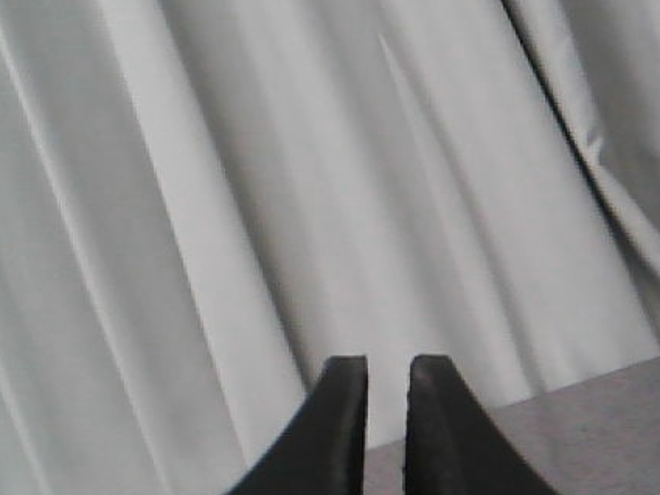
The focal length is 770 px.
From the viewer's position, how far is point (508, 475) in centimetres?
8.3

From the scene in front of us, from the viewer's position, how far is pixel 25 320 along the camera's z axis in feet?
2.903

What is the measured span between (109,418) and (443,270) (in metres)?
0.412

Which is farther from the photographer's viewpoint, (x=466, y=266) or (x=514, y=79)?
(x=466, y=266)

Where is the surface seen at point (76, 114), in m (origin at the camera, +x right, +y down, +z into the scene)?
(-0.268, -0.143, 0.841)

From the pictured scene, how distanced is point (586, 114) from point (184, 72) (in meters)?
0.417

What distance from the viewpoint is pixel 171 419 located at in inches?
34.79

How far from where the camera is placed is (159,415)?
0.881 m

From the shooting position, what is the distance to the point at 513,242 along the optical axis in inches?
32.37

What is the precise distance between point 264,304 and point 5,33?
0.385 m

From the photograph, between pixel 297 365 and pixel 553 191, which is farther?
pixel 297 365

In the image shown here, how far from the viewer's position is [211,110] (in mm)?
828

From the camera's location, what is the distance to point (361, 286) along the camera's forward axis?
0.850 m

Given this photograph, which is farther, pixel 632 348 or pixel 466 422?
pixel 632 348

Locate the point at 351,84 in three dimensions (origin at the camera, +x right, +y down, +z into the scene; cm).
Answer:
(2.3, -17.2, 80.6)

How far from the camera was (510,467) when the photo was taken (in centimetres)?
8.5

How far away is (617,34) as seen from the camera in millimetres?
781

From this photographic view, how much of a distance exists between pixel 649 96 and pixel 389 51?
28.0 centimetres

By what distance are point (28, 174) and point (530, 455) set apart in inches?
23.53

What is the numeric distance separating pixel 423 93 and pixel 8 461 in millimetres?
624

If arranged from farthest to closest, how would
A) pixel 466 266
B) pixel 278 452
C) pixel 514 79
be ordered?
1. pixel 466 266
2. pixel 514 79
3. pixel 278 452

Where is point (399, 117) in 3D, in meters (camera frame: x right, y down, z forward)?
(0.075, -0.140, 0.819)

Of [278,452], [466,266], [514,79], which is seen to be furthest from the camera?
[466,266]
